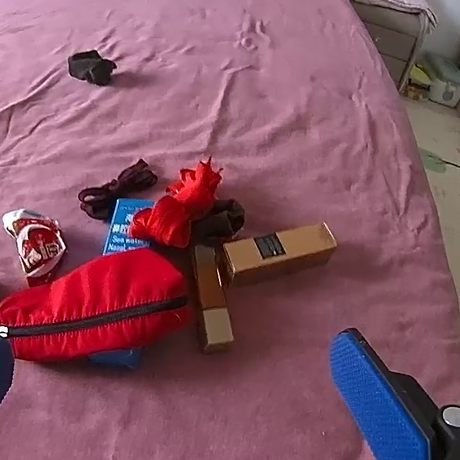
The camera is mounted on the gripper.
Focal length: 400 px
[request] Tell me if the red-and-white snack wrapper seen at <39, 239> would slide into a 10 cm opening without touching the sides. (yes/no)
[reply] Yes.
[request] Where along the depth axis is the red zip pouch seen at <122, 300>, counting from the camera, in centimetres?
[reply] 34 cm.
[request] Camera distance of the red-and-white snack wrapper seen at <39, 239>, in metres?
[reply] 0.42 m.
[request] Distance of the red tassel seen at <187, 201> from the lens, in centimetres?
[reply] 40 cm.
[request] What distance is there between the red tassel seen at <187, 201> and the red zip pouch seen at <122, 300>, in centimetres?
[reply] 12 cm.
